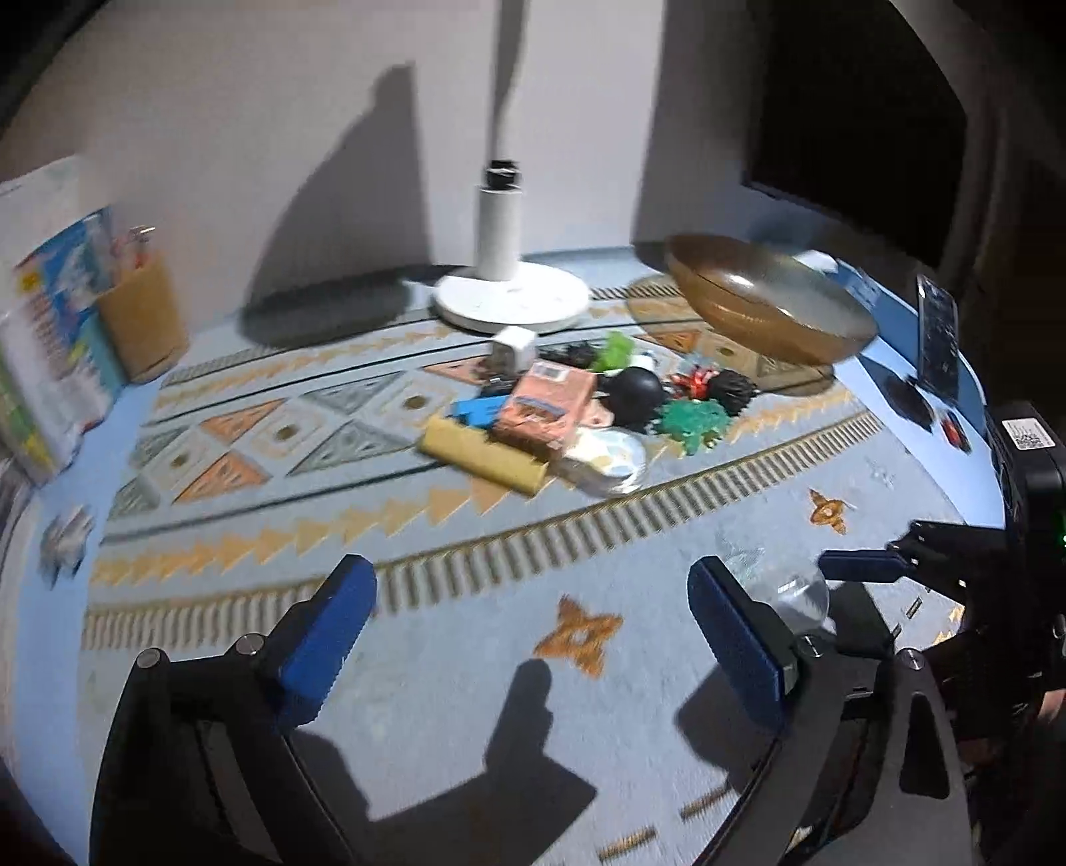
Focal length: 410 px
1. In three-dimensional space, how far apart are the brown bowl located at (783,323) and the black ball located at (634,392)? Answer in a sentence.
From the brown bowl located at (783,323) to the black ball located at (634,392) it is 0.158 m.
